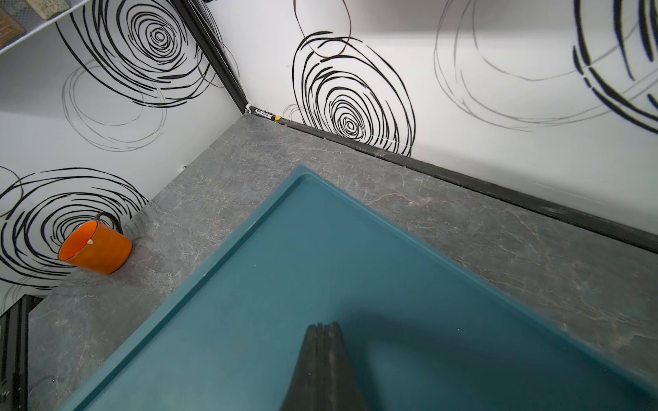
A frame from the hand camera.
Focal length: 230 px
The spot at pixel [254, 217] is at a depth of 14.2 cm.
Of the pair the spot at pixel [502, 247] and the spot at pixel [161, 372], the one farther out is the spot at pixel [502, 247].
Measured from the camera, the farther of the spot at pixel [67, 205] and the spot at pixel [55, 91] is the spot at pixel [67, 205].
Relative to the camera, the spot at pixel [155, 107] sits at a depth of 62.1 cm.
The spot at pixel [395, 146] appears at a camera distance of 46.5 cm.
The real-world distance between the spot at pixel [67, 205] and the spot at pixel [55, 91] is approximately 24.7 cm.
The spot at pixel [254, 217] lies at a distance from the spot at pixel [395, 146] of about 39.3 cm.
